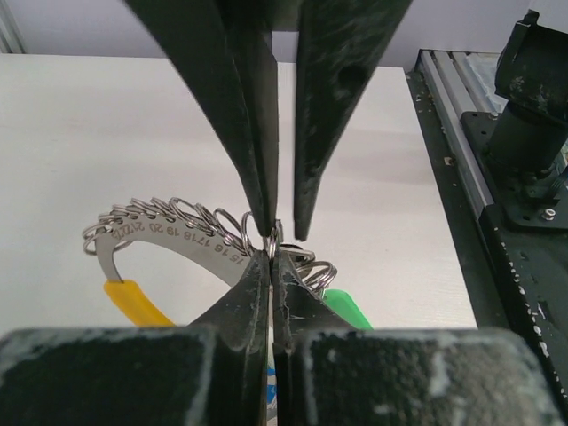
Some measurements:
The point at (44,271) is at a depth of 315 millimeters.
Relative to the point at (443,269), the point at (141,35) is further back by 343 millimeters.
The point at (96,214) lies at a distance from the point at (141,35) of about 438 millimeters.
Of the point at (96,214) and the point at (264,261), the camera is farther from the point at (96,214).
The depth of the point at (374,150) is 443 millimeters.
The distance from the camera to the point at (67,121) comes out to 486 millimeters.
